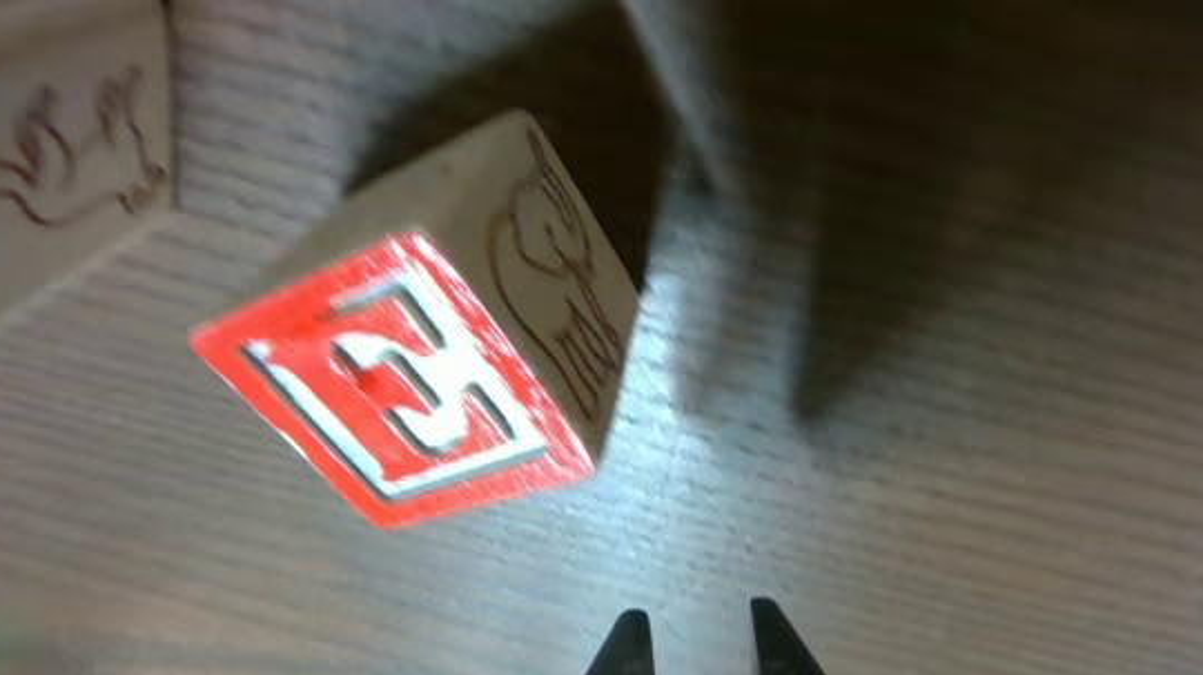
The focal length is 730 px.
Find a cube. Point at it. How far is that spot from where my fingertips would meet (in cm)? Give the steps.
Where the fingertips would meet: at (677, 663), depth ≈ 9.5 cm
Cube: at (426, 355), depth ≈ 6.4 cm
Forward = object depth - fingertip depth = 6.4 - 9.5 = -3.1 cm
Right of the fingertips ≈ -2.2 cm
Down from the fingertips ≈ -3.9 cm
Distance = √(forward² + right² + down²) = √((-3.1)² + (-2.2)² + (-3.9)²) = 5.4 cm
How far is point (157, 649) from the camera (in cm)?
16.7
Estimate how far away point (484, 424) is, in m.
0.068
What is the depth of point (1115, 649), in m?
0.129
